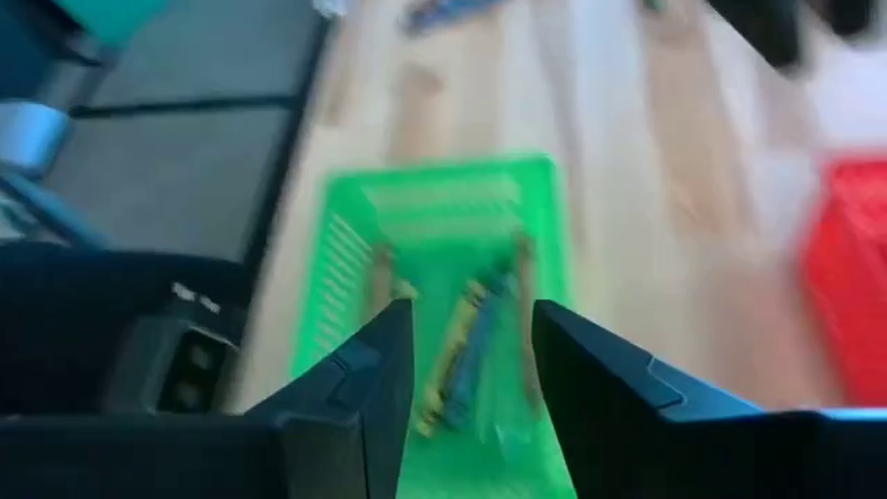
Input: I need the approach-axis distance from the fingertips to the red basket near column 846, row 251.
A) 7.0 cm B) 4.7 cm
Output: A
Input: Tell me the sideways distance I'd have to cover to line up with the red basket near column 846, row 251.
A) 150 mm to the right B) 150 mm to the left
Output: A
